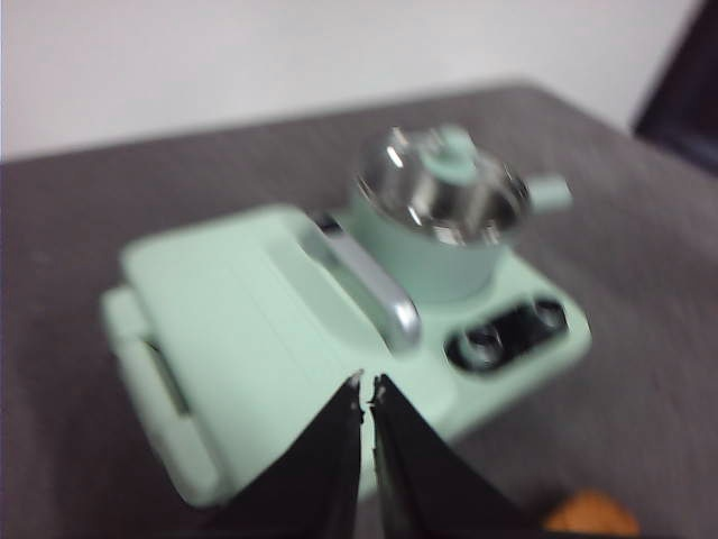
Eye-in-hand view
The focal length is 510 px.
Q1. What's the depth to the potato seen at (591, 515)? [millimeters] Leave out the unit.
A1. 347

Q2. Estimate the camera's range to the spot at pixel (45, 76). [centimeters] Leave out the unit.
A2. 58.3

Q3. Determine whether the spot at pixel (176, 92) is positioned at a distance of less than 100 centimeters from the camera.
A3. Yes.

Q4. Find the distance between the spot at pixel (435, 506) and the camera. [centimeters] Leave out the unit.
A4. 7.1

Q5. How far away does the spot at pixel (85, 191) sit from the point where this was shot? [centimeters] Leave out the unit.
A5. 58.6

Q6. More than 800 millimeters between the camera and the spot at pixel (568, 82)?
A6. Yes.

